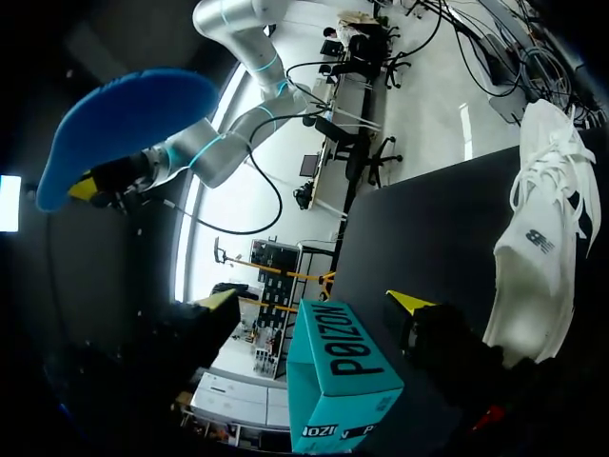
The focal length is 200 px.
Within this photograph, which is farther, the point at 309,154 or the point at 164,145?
the point at 309,154

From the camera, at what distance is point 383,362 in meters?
0.317

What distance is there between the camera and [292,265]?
273.1 centimetres

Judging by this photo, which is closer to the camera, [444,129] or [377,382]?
[377,382]

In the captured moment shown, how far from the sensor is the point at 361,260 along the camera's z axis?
62.5cm

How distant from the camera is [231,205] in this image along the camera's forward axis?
2.978 meters

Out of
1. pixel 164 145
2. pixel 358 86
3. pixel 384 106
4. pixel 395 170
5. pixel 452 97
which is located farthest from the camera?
pixel 358 86

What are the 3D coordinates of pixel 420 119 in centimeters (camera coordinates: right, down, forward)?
(111.2, -104.5, 158.0)

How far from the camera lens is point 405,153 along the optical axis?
1.814 meters

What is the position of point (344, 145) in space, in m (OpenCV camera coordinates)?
(0.409, -0.890, 2.118)

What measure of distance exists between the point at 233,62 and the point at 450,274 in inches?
163.64

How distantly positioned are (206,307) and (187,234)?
318.8 cm

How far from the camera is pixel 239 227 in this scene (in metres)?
3.013

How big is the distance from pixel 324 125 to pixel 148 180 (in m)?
2.097

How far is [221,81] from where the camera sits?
2602 millimetres

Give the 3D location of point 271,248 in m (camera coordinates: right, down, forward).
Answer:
(-0.509, 0.328, 2.726)

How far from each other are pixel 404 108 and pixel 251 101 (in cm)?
239.7

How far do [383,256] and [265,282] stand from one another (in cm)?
249.5

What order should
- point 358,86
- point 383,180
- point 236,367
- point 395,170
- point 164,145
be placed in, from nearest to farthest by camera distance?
point 164,145
point 395,170
point 383,180
point 236,367
point 358,86

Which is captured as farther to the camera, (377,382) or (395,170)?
(395,170)

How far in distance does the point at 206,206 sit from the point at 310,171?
5.744 feet

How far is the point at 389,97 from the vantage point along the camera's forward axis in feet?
7.633

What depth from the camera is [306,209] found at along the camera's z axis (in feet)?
10.215
